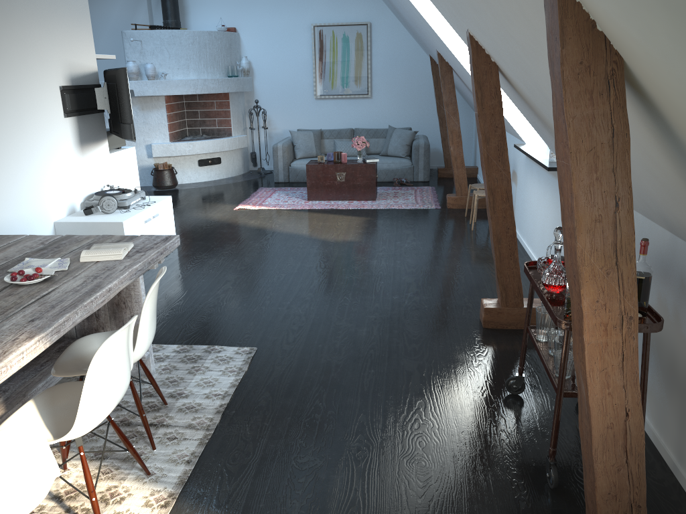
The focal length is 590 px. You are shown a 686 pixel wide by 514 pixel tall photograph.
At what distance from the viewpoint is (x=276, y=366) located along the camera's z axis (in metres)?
3.49

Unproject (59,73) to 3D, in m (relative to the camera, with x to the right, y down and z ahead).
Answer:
(-2.40, -1.56, 5.03)

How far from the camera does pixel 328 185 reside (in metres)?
7.88

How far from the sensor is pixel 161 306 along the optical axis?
4.45 m

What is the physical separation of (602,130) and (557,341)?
132 cm

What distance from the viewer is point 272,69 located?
33.1 feet

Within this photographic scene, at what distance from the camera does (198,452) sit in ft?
8.89

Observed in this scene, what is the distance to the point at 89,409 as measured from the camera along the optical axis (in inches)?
81.6

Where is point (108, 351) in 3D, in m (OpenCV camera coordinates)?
(-0.82, 0.33, 2.09)

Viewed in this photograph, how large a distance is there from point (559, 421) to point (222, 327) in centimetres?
238

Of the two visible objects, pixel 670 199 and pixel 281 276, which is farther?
pixel 281 276

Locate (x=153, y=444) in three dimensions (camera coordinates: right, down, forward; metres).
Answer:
(-0.87, 0.86, 2.73)

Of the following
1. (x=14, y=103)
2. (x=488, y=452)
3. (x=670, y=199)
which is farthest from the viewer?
(x=14, y=103)

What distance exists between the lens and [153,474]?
2.56m

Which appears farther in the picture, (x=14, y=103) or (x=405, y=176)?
(x=405, y=176)

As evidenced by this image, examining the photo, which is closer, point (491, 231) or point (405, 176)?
point (491, 231)

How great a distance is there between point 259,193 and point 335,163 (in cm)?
133

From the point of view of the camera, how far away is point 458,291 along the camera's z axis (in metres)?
4.60

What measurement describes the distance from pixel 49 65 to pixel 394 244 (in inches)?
134

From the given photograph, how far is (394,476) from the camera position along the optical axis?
252 centimetres

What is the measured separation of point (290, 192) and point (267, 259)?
320 centimetres

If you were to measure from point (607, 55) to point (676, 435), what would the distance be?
5.85ft

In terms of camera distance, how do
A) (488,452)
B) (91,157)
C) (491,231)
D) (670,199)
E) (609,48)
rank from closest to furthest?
(609,48) → (670,199) → (488,452) → (491,231) → (91,157)
